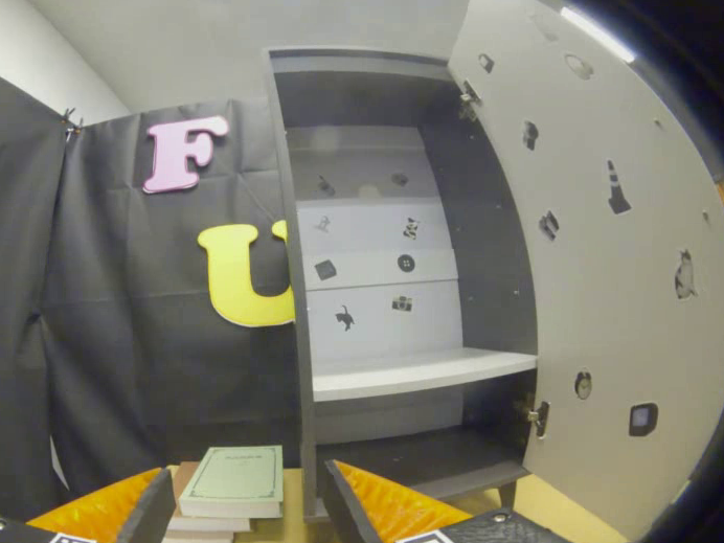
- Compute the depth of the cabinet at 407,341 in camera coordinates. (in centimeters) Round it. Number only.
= 73
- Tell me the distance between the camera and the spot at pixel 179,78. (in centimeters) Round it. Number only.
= 181
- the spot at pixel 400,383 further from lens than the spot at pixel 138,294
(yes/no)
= No.
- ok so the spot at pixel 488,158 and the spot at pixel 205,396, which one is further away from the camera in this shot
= spot at pixel 205,396
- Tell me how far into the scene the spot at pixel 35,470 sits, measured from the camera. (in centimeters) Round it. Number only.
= 40
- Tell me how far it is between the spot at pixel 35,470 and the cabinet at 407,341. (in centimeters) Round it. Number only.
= 107
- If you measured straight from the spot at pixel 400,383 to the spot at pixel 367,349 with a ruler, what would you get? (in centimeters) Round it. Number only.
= 29
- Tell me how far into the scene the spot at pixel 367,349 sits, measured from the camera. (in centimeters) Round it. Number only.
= 71
